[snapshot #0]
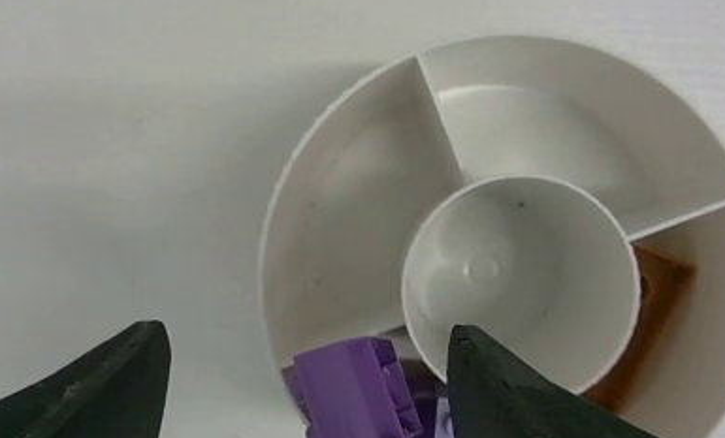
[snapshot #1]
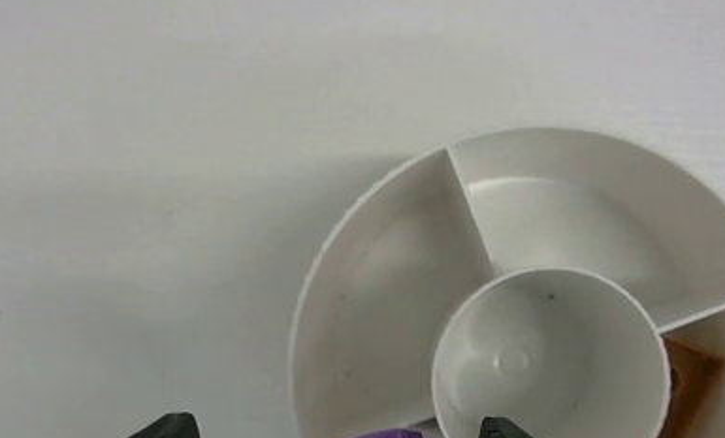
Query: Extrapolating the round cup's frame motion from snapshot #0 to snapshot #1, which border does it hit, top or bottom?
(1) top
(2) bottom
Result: (2) bottom
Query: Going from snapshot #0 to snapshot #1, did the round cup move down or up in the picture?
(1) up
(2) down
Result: (2) down
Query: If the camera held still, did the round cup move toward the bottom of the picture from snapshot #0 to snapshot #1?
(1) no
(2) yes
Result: (2) yes
